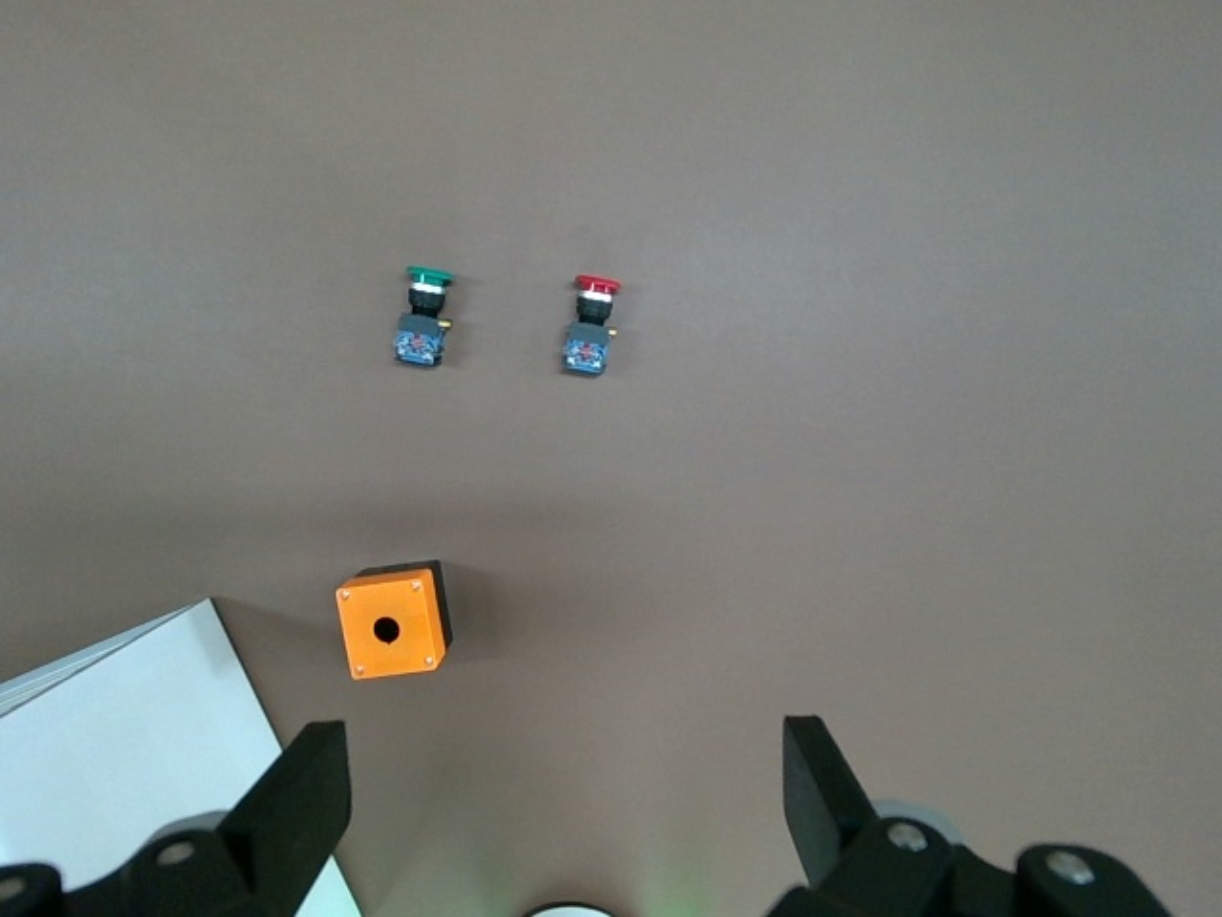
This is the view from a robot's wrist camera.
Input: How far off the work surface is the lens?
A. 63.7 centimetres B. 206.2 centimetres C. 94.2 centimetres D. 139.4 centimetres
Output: A
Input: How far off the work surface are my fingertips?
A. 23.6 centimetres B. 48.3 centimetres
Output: B
